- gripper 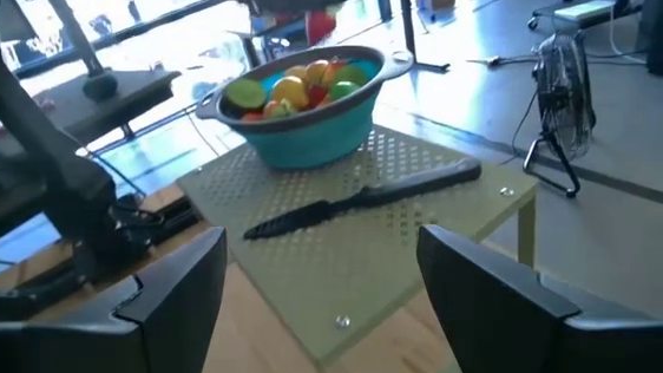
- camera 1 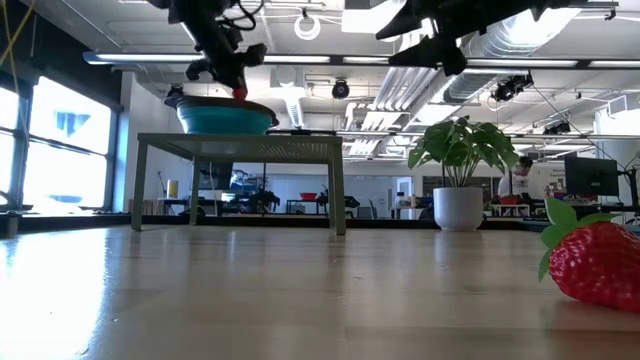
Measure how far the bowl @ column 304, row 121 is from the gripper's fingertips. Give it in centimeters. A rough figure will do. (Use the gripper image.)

about 24 cm

